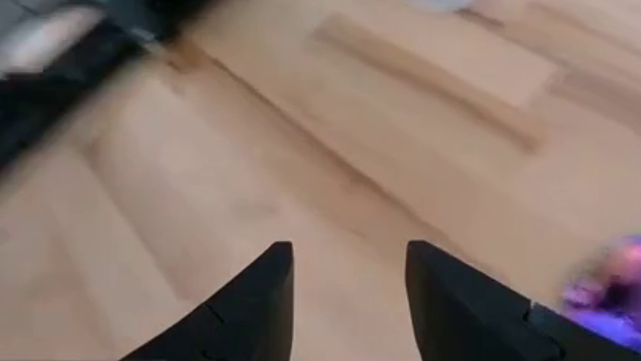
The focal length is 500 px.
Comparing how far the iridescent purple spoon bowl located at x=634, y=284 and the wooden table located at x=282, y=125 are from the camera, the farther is the wooden table.
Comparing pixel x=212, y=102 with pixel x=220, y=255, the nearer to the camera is pixel x=220, y=255.
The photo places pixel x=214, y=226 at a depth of thirteen inches.
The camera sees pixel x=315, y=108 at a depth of fourteen inches.
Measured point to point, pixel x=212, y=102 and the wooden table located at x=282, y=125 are three inches apart.
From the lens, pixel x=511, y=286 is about ten inches away.
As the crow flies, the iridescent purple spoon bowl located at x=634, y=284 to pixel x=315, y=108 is nine inches.
